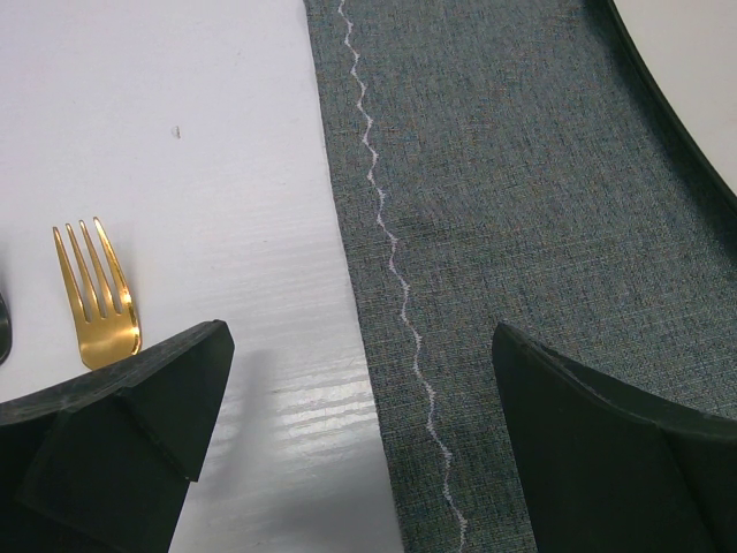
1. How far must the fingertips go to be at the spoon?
14 centimeters.
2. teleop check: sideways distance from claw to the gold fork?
10 centimeters left.
